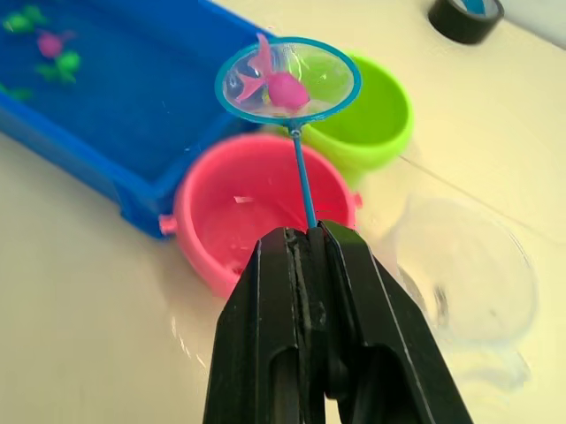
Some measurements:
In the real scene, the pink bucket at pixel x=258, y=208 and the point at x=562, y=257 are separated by 32.6 cm, point to point.
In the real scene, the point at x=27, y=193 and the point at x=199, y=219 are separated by 14.4 cm, point to point.
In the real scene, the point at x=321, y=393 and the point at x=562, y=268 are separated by 40.1 cm, point to point.
